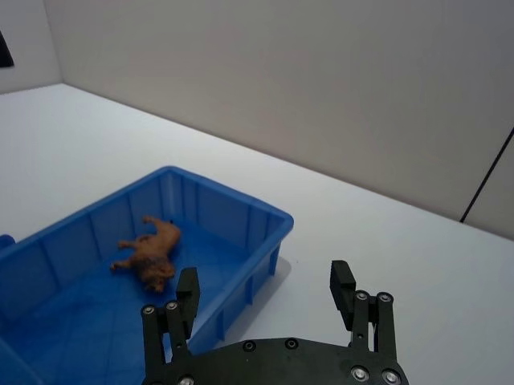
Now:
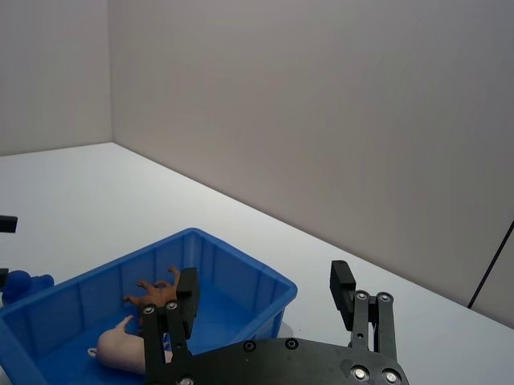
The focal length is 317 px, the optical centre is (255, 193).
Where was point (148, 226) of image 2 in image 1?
[118, 171]
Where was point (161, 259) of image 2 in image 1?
[136, 203]
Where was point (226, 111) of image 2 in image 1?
[191, 31]
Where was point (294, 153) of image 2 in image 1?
[273, 75]
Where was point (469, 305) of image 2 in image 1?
[462, 219]
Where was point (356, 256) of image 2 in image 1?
[346, 182]
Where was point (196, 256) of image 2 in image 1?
[176, 197]
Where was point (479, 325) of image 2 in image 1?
[473, 237]
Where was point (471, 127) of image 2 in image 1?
[476, 21]
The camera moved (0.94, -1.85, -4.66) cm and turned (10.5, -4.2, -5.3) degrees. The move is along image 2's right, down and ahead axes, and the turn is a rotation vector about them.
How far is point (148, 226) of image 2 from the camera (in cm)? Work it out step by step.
Same point in image 1: (118, 171)
Lens distortion: small
With the camera's turn undone = (118, 171) rotated by (-10.5, 4.2, 5.3) degrees = (145, 218)
Disparity in y = 218 - 226 = -8 px, too small to triangulate
Estimated depth: about 56.1 cm
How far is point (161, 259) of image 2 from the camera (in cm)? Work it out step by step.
Same point in image 1: (136, 203)
Lens distortion: small
With the camera's turn undone = (136, 203) rotated by (-10.5, 4.2, 5.3) degrees = (157, 251)
Disparity in y = 251 - 259 = -8 px, too small to triangulate
Estimated depth: about 40.2 cm
